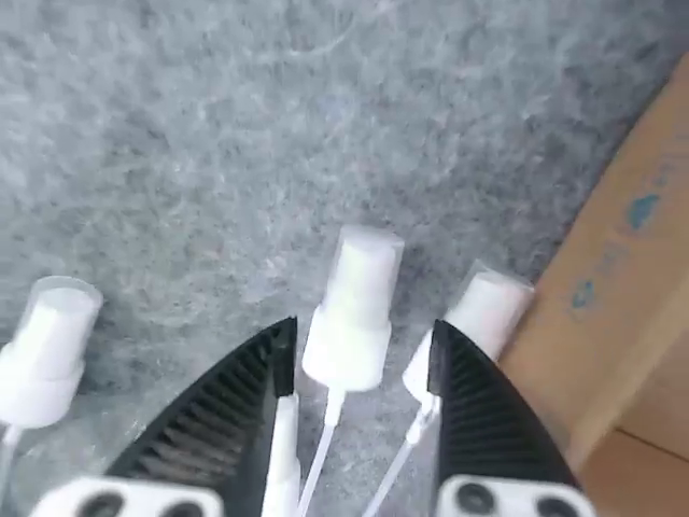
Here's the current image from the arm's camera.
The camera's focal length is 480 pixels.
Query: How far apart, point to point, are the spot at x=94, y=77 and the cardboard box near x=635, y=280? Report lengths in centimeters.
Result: around 14.3 centimeters
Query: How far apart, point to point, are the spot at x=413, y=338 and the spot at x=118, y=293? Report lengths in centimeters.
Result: around 9.2 centimeters
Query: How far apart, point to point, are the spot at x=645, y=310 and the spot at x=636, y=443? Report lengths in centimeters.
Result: around 8.4 centimeters
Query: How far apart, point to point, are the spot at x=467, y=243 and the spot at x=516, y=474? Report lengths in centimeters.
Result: around 7.2 centimeters
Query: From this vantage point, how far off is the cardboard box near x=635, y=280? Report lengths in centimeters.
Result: around 10.1 centimeters
